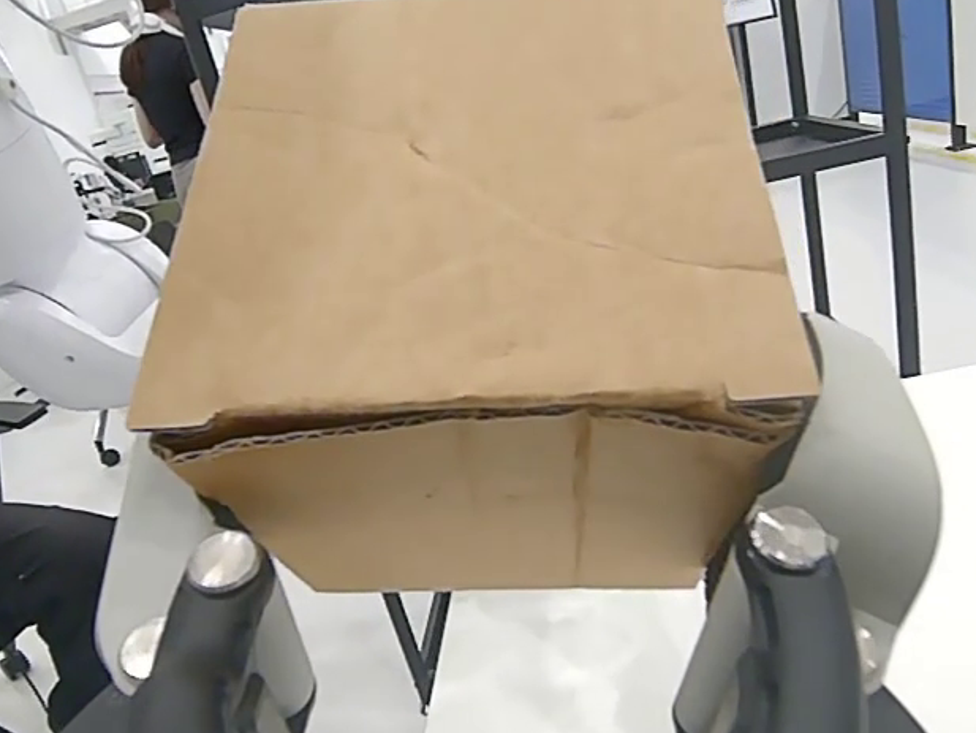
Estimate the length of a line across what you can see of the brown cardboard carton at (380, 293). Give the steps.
True size ≈ 7.9 cm
Edge pixels: (162, 302), (786, 278)
Apparent size = √((786 − 162)² + (302 − 278)²) = 624 px
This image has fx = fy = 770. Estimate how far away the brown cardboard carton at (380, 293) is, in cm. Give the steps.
Depth = focal length × true size / apparent size = 770 × 7.9 / 624 = 9.7 cm
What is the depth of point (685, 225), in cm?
9.8
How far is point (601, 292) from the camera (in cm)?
9.4
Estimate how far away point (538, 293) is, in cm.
9.4
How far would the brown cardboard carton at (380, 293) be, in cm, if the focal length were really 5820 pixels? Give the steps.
Depth = focal length × true size / apparent size = 5820 × 7.9 / 624 = 73.7 cm
